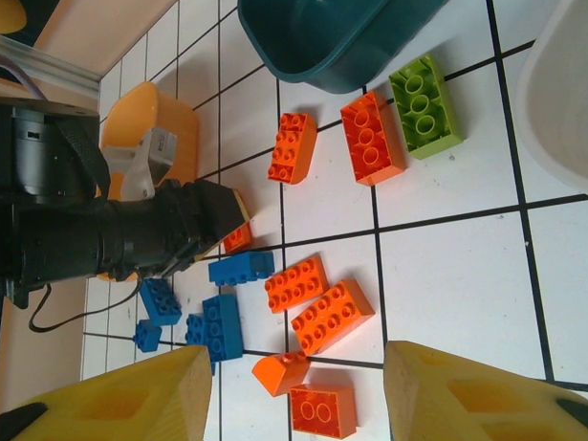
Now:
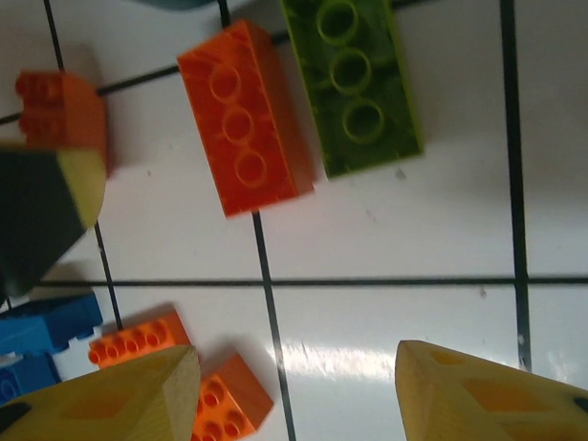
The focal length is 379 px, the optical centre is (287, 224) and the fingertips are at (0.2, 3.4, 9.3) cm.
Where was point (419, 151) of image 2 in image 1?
[450, 133]
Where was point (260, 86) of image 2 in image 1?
[378, 119]
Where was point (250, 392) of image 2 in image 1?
[359, 305]
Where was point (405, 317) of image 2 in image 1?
[457, 239]
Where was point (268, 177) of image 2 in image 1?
[379, 158]
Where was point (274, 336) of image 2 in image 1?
[378, 264]
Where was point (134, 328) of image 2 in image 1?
[294, 266]
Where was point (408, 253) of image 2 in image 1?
[457, 199]
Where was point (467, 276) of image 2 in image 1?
[491, 208]
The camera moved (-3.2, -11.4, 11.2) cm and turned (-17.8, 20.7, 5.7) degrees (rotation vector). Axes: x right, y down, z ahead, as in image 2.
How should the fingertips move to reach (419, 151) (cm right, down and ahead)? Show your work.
Match in image 1: (450, 133)
Lens distortion: small
Corrected for the turn = (450, 133) rotated by (17.8, -20.7, -5.7) degrees = (298, -3)
Shift in y = -3 − 151 = -154 px
Pixels from centre = -3 − 224 = -227 px
Depth = (focal length × move down − pixels from centre × move ahead) / shift = (379 × (-11.4) − (-227) × 11.2) / (-154) = (-4320.6 − (-2542.4)) / (-154) = -1778.2 / (-154) = 11.5 cm
Right of the camera = (x − centre x) × depth / focal length = (419 − 287) × 11.5 / 379 = 4.0 cm
Down from the camera = (y − centre y) × depth / focal length = (151 − 224) × 11.5 / 379 = -2.2 cm
Offset = (right, down, depth) − fingertips = (4.0, -2.2, 11.5) − (0.2, 3.4, 9.3) = (3.8, -5.6, 2.2) cm
Between the fingers? no
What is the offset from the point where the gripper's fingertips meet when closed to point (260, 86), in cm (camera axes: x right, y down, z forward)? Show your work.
Match in image 1: (378, 119)
Lens distortion: small
Corrected for the turn = (378, 119) rotated by (17.8, -20.7, -5.7) degrees = (222, -25)
Shift in y = -25 − 86 = -111 px
Pixels from centre = -25 − 224 = -249 px
Depth = (focal length × move down − pixels from centre × move ahead) / shift = (379 × (-11.4) − (-249) × 11.2) / (-111) = (-4320.6 − (-2788.8)) / (-111) = -1531.8 / (-111) = 13.8 cm
Right of the camera = (x − centre x) × depth / focal length = (260 − 287) × 13.8 / 379 = -1.0 cm
Down from the camera = (y − centre y) × depth / focal length = (86 − 224) × 13.8 / 379 = -5.0 cm
Offset = (right, down, depth) − fingertips = (-1.0, -5.0, 13.8) − (0.2, 3.4, 9.3) = (-1.2, -8.4, 4.5) cm
Between the fingers? no
